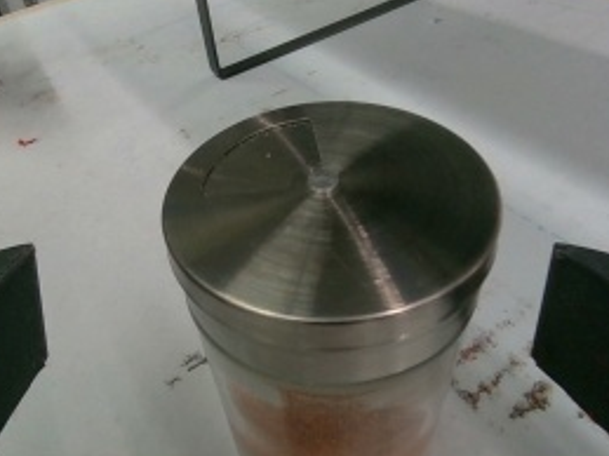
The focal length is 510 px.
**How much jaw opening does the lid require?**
4.3 centimetres.

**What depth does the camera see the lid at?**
7.3 centimetres.

